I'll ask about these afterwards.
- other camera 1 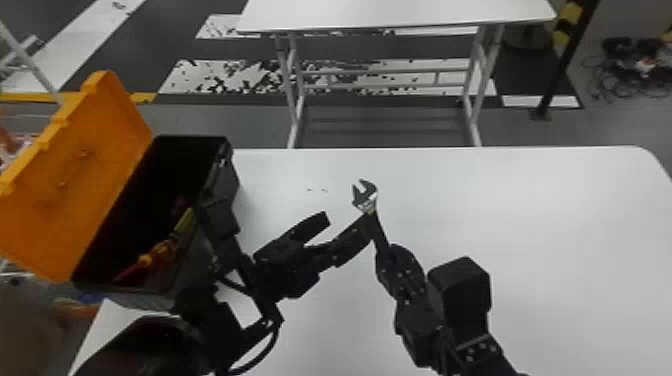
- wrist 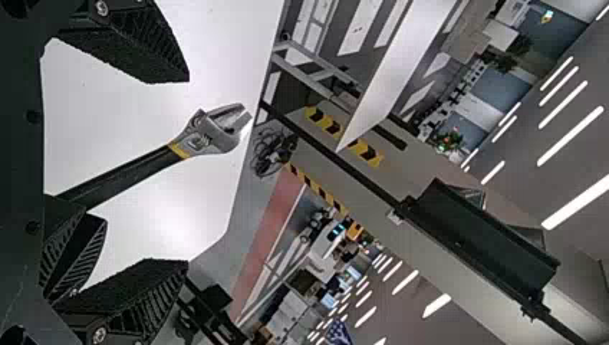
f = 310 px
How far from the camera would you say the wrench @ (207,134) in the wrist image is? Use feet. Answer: 0.8 feet
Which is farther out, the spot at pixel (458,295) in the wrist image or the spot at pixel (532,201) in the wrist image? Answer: The spot at pixel (532,201) in the wrist image
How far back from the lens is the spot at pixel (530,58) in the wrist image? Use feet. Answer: 33.8 feet
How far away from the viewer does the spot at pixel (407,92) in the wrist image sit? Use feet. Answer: 20.6 feet
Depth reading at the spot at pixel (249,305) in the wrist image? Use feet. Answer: 24.4 feet
